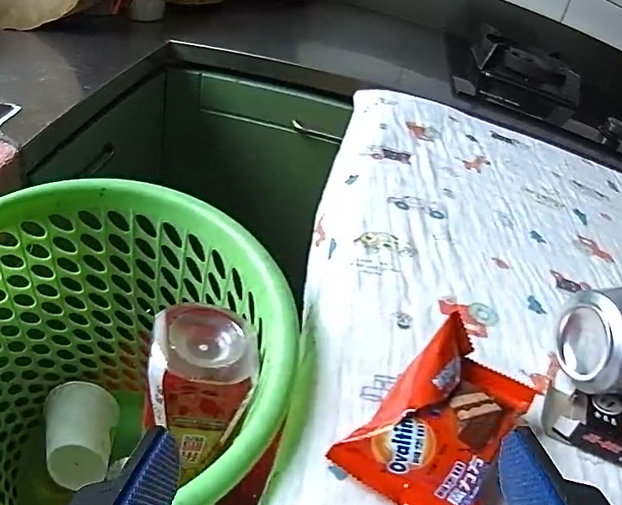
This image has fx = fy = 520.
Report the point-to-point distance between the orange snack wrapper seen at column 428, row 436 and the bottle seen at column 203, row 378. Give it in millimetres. 127 mm or so.
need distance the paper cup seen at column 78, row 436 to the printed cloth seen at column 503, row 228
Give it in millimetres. Approximately 416 mm.
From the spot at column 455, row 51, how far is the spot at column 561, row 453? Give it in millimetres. Estimated: 895 mm.
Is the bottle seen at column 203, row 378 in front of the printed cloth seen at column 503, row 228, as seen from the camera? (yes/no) Yes.
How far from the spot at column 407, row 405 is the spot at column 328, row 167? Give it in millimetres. Around 611 mm, point to point.
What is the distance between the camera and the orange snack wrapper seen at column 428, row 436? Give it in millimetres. Its depth is about 231 mm.
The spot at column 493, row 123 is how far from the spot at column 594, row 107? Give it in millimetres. approx 420 mm
